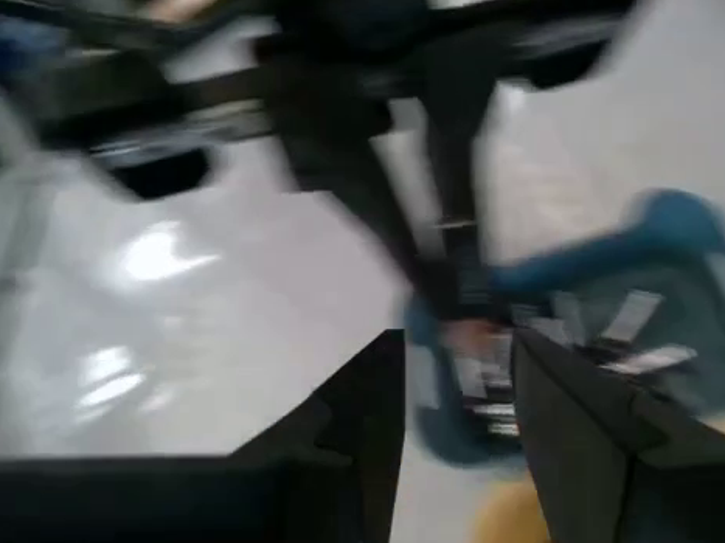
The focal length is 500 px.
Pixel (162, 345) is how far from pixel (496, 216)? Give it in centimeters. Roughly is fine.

I get 29 centimeters.

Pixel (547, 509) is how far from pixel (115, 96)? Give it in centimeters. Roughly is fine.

I get 14 centimeters.

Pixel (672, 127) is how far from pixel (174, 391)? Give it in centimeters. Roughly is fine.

I get 39 centimeters.

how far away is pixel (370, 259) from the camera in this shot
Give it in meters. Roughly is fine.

0.36 meters.

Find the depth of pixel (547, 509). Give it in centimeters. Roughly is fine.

Roughly 8 centimeters from the viewpoint.

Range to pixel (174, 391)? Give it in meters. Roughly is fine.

0.39 meters, roughly.

